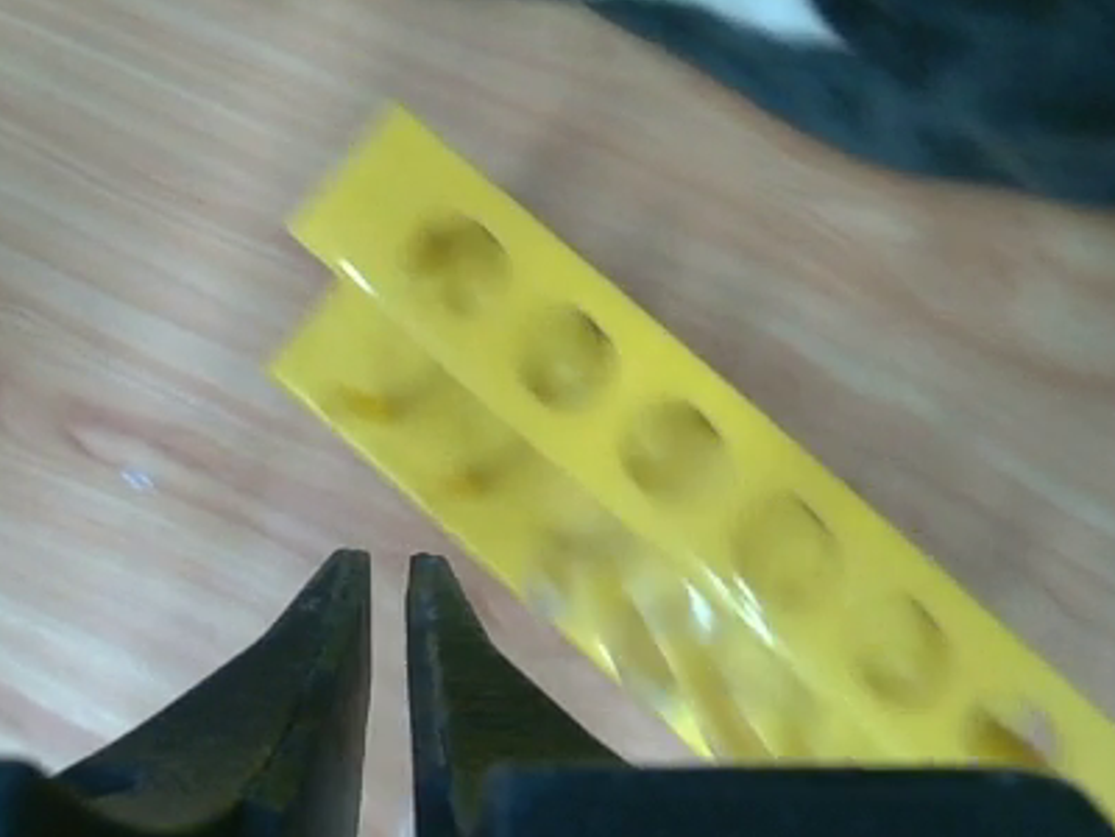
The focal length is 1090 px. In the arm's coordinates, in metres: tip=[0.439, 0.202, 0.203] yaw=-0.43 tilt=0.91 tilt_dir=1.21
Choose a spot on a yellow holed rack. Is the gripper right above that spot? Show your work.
Yellow holed rack: pixel (595, 464)
Going straight down, the gripper lands at: (465, 526)
Error right in the picture ≈ 0.034 m
Error up in the picture ≈ 0.018 m
Picture right, in the arm's axes = (cos(yaw), sin(yaw)) = (cos(-0.43), sin(-0.43)) = (0.909, -0.417)
Picture up, in the arm's axes = (-sin(yaw), cos(yaw)) = (0.417, 0.909)
Move = error right * picture right + error up * picture up = 0.034 * (0.909, -0.417) + 0.018 * (0.417, 0.909) = (0.038, 0.002) m
New position = tip + move = (0.439, 0.202) + (0.038, 0.002) = (0.477, 0.204) m
Distance to move = sqrt(0.038^2 + 0.002^2) = 0.038 m
Lined up (within 0.02 m)? 0.038 >= 0.02, so no
